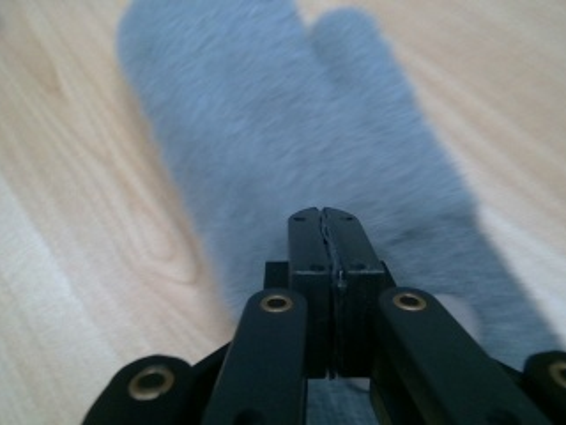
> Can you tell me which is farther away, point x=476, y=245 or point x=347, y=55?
point x=347, y=55
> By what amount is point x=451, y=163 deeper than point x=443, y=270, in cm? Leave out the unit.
3.2
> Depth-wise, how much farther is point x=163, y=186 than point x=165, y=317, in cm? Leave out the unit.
2.1
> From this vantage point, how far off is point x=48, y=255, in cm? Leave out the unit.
14.8
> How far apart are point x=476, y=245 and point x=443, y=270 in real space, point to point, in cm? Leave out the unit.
2.0
